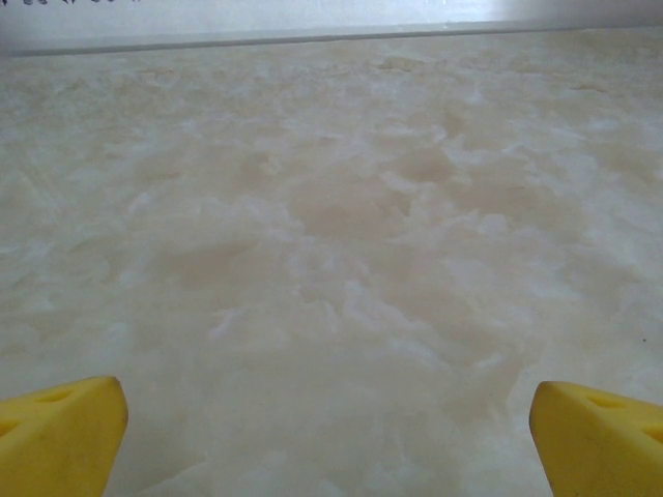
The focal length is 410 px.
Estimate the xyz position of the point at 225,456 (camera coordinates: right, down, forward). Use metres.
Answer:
(-0.037, 0.075, 0.150)

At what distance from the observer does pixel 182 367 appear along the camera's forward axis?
0.173 m

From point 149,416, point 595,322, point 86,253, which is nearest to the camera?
point 149,416

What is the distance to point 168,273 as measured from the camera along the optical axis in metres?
0.206

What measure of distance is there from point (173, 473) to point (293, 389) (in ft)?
0.172

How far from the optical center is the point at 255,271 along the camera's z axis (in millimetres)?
206

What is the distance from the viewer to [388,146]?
0.904 feet

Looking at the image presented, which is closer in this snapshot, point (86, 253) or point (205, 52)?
point (86, 253)

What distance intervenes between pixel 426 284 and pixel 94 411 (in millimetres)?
153

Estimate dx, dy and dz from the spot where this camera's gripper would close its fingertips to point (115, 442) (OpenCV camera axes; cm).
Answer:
(-4.8, 0.9, -0.3)

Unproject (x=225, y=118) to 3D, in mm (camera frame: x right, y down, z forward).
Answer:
(-74, -99, 301)

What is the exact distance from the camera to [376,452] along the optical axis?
15.0cm

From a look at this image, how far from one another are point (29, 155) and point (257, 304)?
20.9cm

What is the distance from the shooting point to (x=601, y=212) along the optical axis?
23.1 centimetres

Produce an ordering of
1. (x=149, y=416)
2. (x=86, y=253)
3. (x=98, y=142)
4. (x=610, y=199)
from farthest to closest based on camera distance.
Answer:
(x=98, y=142) > (x=610, y=199) > (x=86, y=253) > (x=149, y=416)

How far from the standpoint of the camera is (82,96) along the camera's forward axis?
326 mm

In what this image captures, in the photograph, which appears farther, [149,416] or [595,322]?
[595,322]

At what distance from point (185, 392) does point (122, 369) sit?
31 millimetres

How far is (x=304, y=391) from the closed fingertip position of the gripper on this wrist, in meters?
0.076

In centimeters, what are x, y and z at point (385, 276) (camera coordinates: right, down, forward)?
(3.0, 1.2, 20.3)

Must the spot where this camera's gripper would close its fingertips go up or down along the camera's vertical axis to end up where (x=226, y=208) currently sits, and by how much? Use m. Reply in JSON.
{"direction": "up", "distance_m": 0.059}

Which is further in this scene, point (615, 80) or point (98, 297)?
point (615, 80)

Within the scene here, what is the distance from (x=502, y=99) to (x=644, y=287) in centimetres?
18.0

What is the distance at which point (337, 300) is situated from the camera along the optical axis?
0.638ft

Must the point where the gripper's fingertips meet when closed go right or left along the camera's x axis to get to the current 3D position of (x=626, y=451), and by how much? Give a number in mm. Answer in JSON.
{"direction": "right", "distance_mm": 49}

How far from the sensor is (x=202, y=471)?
0.480 ft

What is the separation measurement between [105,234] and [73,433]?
0.172m
